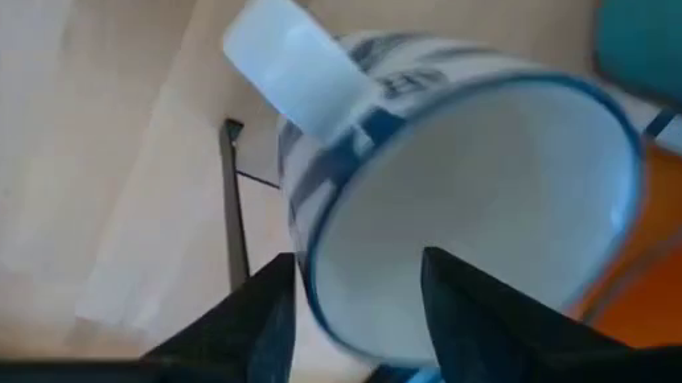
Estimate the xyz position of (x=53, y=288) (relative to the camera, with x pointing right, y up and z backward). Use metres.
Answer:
(-0.171, -0.058, -0.240)

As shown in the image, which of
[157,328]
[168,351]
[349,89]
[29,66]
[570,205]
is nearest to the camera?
[168,351]

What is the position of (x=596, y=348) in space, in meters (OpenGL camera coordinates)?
(0.037, -0.023, -0.064)

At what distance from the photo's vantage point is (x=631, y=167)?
0.114m

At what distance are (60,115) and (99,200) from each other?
0.049 m

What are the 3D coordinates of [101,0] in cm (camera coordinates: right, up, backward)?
(-10.6, 8.5, -18.4)

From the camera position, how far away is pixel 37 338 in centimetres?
25.3

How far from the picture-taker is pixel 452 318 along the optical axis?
0.089m

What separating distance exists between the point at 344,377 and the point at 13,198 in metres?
0.274

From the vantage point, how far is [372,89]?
3.60 inches

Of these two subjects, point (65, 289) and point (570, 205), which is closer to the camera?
point (570, 205)

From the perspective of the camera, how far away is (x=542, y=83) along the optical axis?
0.095m

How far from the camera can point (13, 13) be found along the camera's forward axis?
175 mm

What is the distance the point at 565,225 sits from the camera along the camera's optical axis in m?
0.123

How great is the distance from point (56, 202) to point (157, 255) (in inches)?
2.48

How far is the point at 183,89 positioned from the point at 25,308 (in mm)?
167

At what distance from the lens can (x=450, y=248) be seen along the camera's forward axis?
0.121 m

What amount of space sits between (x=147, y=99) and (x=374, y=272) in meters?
0.161

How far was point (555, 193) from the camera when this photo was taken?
118mm

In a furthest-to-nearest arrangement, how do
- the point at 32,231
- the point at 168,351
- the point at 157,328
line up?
1. the point at 157,328
2. the point at 32,231
3. the point at 168,351

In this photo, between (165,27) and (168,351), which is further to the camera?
(165,27)

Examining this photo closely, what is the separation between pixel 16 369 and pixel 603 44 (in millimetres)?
249

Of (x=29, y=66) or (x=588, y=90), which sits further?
(x=29, y=66)
